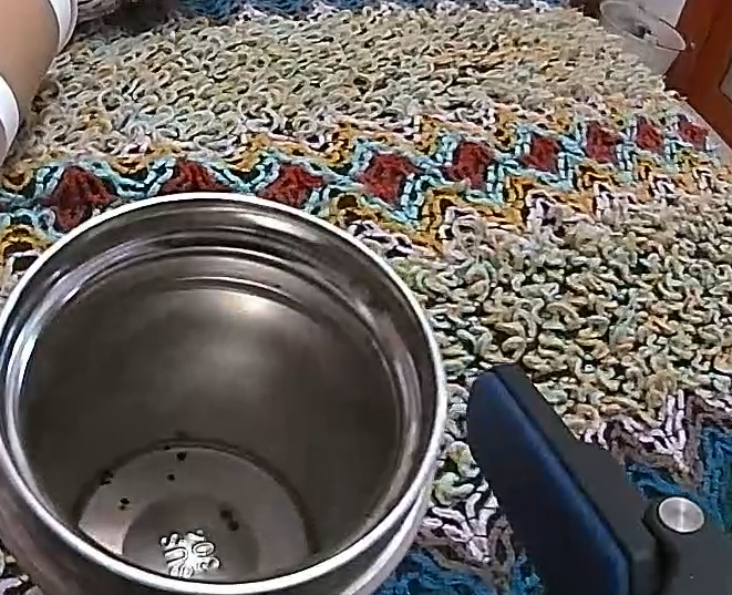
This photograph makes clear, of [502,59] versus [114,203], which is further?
[502,59]

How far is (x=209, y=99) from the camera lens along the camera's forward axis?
26.7 cm

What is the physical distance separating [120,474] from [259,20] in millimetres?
242

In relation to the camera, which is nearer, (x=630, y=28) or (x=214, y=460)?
(x=214, y=460)

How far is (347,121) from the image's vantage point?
0.920 ft

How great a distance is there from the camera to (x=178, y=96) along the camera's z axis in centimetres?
26.6

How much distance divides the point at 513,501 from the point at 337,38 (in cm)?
27.1

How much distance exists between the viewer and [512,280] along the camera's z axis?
9.45 inches

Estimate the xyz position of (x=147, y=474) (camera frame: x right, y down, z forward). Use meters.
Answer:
(-0.053, 0.047, 0.165)

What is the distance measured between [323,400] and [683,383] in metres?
0.17

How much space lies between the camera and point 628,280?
25.6 centimetres

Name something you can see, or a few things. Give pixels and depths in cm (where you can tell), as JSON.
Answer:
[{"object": "knitted tablecloth", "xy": [575, 235], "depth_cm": 25.8}, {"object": "pink steel cup", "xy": [206, 426]}]

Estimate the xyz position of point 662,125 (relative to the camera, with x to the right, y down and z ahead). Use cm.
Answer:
(16.3, -8.2, 33.3)

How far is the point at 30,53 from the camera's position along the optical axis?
20.0cm

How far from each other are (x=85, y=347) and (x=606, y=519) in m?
0.08

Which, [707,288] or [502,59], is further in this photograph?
[502,59]

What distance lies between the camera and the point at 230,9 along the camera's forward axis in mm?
322

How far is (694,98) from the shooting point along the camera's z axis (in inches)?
70.29
